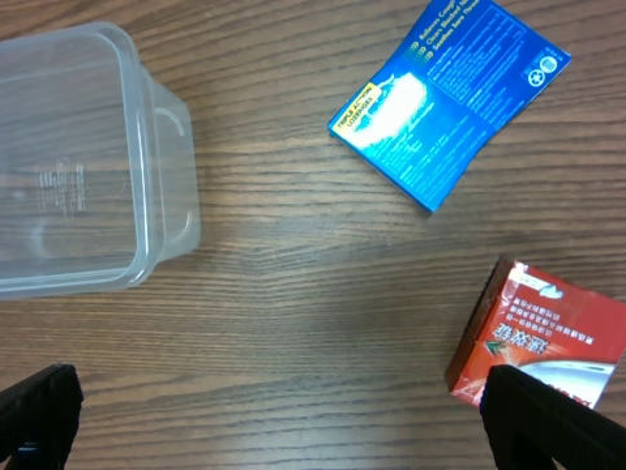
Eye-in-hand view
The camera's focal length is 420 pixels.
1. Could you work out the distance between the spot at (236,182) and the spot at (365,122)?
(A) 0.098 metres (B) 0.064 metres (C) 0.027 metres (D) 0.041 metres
A
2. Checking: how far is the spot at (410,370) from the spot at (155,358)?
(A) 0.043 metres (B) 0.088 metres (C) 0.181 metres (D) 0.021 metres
C
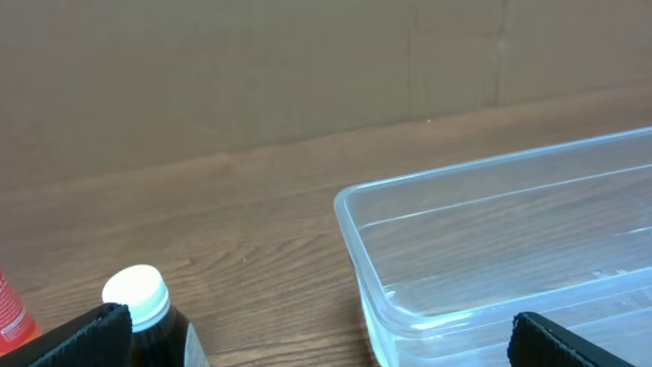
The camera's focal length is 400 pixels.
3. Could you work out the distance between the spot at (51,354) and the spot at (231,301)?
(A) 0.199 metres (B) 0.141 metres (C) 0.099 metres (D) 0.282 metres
D
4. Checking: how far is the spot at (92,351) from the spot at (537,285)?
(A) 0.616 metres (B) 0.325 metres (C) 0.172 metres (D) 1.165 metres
B
